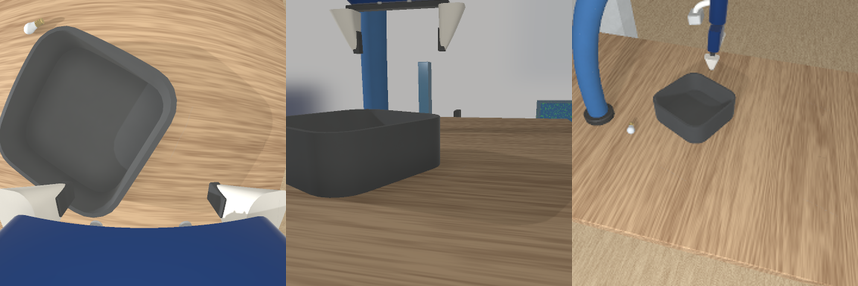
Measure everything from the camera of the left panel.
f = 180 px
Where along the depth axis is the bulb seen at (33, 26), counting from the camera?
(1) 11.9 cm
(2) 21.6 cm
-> (2)
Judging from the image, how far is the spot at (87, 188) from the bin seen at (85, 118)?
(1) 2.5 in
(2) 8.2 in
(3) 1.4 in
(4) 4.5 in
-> (4)
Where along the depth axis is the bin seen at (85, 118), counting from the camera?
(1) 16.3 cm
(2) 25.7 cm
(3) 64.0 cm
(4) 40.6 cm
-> (2)
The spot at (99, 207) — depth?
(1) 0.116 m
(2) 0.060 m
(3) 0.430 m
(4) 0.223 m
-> (4)
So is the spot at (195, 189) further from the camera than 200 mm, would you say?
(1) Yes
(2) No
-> (1)
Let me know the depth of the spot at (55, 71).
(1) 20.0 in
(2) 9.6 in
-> (2)
